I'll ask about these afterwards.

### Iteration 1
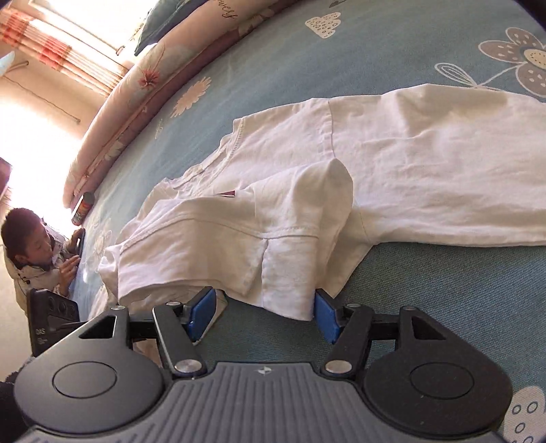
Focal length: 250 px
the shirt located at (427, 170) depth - 6 in
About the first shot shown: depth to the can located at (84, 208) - 36 in

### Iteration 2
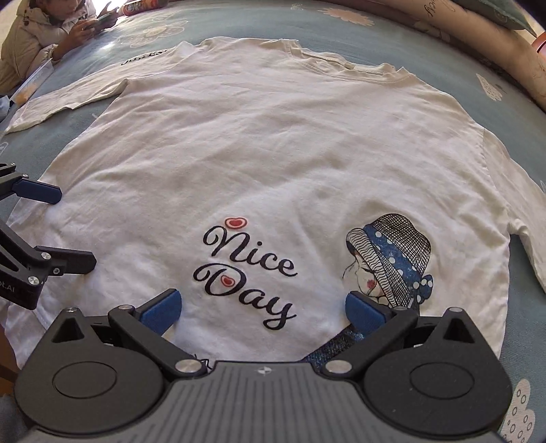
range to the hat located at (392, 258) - 6 in
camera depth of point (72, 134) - 9 in

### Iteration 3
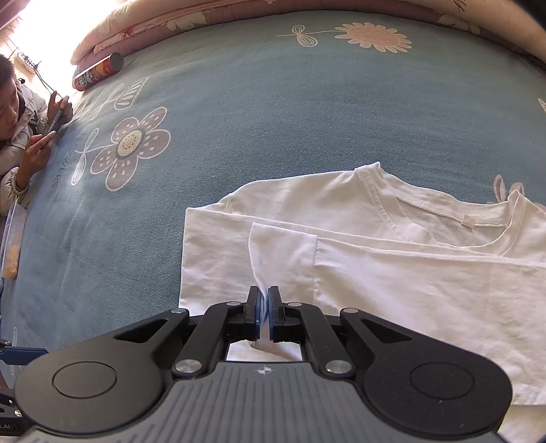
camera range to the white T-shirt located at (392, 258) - 7 in

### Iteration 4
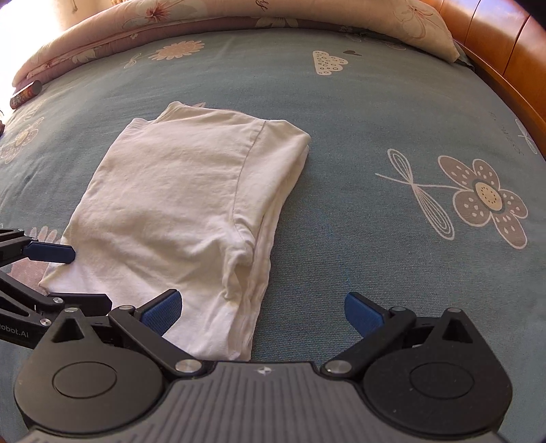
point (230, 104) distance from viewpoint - 13 in
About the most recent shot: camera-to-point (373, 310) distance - 4 in
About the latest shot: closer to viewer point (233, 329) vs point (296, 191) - point (233, 329)
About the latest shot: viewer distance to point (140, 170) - 9 in
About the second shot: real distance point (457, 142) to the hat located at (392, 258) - 7 in
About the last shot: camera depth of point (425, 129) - 11 in
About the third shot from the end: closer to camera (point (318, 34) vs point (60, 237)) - point (60, 237)
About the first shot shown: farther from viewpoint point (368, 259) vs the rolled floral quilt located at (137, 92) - the rolled floral quilt located at (137, 92)
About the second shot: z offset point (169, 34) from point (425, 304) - 10 in
